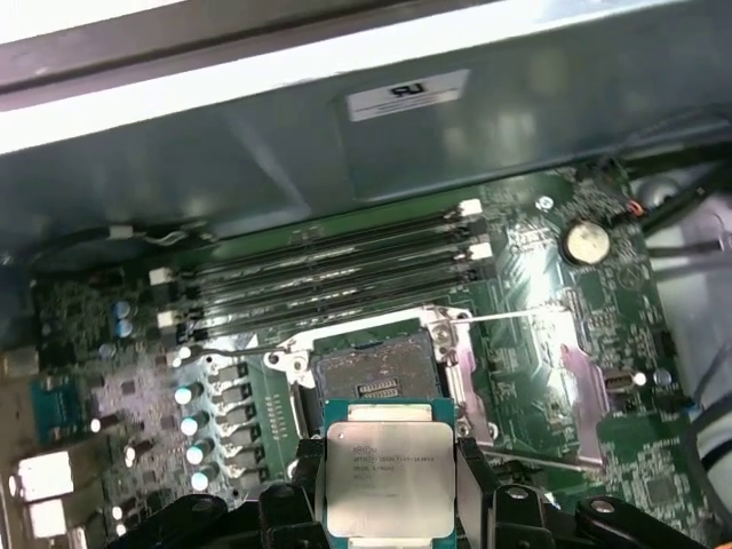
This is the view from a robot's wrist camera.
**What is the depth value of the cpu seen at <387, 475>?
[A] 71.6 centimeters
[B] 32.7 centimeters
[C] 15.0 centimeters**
C

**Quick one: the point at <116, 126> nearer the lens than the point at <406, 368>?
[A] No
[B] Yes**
B

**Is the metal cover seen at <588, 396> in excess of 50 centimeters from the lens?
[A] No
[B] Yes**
A

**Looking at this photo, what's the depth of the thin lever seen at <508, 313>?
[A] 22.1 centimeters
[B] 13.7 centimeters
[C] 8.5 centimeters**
A

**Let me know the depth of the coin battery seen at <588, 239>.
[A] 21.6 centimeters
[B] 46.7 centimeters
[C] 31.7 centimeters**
A

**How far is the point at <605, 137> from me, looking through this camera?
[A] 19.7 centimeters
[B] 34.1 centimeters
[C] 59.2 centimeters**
A

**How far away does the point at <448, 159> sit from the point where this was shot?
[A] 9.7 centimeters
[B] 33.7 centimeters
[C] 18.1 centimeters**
C

